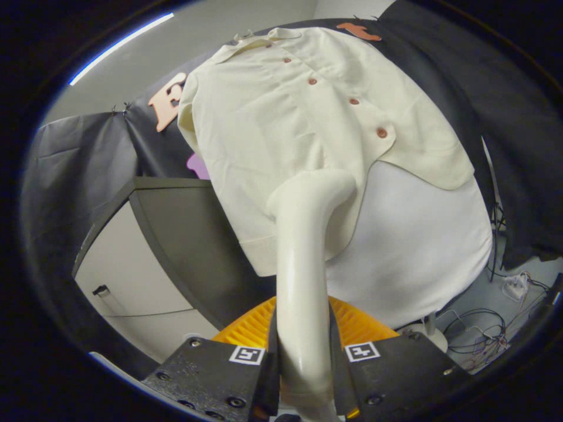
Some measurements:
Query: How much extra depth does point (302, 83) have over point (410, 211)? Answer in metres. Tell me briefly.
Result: About 0.039 m further away.
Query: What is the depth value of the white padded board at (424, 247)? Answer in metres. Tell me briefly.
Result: I'd estimate 0.193 m.
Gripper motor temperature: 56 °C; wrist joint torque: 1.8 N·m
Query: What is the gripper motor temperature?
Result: 56 °C
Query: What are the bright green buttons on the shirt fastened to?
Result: The buttons are brown, not green.
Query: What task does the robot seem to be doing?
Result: It seems to be steaming or ironing a garment with a held tool.
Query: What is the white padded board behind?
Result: It is behind the shirt.
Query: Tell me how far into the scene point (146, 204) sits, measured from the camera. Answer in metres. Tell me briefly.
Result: 0.159 m or so.
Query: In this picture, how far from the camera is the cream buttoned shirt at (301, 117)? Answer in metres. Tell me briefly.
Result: Estimated at 0.250 m.
